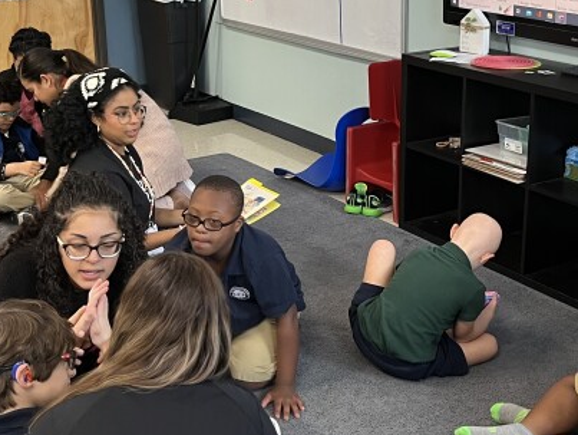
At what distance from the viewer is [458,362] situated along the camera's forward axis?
2.94 metres

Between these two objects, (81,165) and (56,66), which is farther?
(56,66)

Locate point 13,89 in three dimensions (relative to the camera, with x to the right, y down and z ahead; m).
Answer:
(-1.14, -0.53, 4.08)

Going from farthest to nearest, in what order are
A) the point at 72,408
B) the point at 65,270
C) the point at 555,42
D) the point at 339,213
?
the point at 339,213
the point at 555,42
the point at 65,270
the point at 72,408

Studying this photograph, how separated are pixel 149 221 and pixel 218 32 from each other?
9.65 feet

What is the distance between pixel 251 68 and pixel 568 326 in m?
3.07

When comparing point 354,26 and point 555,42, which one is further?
point 354,26

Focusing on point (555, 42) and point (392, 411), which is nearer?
point (392, 411)

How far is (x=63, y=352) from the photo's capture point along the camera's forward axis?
6.40 feet

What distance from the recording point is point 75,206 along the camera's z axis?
2313 mm

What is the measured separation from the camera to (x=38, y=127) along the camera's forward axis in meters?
4.29

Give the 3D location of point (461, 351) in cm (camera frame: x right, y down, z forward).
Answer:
(53, 41, 296)

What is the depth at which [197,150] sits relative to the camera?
5494 mm

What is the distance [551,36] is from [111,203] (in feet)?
6.65

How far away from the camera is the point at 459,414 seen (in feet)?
9.05

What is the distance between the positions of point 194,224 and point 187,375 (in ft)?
3.66

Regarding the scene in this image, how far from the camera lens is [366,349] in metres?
3.00

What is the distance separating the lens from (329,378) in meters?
2.98

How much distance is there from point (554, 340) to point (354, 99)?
2.14 metres

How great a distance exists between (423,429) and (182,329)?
1359 millimetres

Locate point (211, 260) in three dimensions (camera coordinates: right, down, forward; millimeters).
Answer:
(-210, 116, 2679)

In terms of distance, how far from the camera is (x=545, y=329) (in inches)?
128

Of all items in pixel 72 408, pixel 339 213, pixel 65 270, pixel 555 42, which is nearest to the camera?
pixel 72 408
